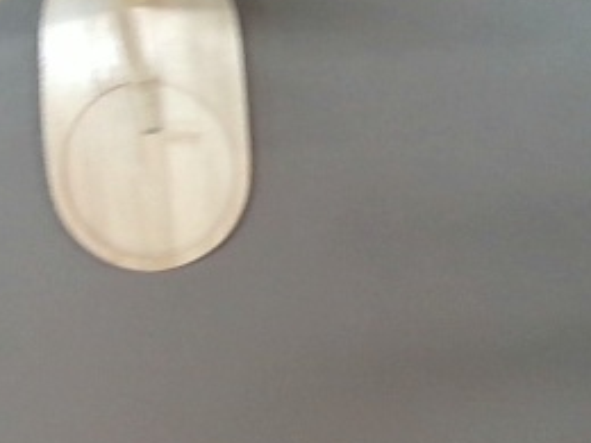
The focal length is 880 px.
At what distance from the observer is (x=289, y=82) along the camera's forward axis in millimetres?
612

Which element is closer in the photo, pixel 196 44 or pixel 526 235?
pixel 196 44

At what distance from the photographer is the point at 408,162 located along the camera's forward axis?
624mm

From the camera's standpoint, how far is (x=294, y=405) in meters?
0.638

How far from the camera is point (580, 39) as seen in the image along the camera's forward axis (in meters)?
0.622

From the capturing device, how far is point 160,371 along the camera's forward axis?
2.060 feet

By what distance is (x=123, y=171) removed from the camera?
60.1 centimetres

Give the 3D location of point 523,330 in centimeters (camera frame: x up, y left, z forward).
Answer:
(-8.0, -16.3, 64.2)

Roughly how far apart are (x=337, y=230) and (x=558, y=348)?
0.600 ft

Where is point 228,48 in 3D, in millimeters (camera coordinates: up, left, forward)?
(112, 45, 596)

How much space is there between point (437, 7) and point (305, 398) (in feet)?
0.928

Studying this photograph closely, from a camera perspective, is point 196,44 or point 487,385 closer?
point 196,44

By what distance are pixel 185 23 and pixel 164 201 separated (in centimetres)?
11.6

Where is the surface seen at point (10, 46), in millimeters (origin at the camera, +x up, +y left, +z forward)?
(116, 192, 597)

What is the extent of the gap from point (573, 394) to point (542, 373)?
0.029 m

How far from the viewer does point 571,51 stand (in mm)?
622

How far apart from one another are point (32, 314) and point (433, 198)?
29.4cm

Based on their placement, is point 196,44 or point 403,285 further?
point 403,285

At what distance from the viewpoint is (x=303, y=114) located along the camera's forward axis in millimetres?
615

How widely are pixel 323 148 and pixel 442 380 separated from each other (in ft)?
0.617

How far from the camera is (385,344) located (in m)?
0.636
